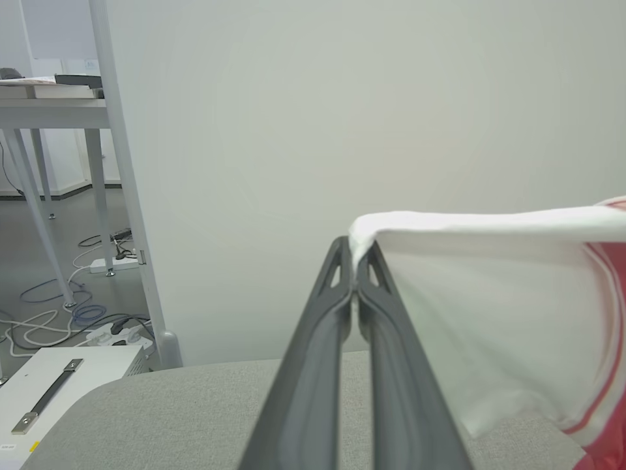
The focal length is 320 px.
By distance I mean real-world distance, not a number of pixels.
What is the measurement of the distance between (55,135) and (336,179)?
2943mm

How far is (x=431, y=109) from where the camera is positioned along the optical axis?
57.1cm

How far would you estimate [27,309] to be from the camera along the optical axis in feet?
4.32

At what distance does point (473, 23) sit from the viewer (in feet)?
1.69

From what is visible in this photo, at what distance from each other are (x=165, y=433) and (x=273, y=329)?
367 mm

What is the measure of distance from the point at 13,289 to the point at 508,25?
6.493 feet

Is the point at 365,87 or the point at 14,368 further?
the point at 14,368

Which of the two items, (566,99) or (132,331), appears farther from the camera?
(132,331)

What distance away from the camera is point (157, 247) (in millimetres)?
699

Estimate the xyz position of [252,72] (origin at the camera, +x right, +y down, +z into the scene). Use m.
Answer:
(-0.104, -0.283, 0.555)

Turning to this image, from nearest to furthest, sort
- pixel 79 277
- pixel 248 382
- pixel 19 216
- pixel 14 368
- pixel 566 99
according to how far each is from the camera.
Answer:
pixel 248 382 < pixel 566 99 < pixel 14 368 < pixel 79 277 < pixel 19 216

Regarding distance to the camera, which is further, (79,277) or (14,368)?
(79,277)

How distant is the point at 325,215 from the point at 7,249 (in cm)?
206.1

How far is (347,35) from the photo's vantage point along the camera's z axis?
52.8 centimetres

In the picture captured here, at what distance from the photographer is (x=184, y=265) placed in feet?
2.34

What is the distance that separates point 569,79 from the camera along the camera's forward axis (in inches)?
21.36

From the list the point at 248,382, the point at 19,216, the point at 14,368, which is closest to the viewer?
the point at 248,382

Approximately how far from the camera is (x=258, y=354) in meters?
0.80

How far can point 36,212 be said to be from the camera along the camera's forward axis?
1.22m

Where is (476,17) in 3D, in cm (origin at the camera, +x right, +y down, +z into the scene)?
(28.5, -38.1, 51.2)

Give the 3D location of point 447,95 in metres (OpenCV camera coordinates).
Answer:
(0.250, -0.259, 0.562)

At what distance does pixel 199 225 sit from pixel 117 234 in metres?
1.61

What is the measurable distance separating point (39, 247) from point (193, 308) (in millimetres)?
1677
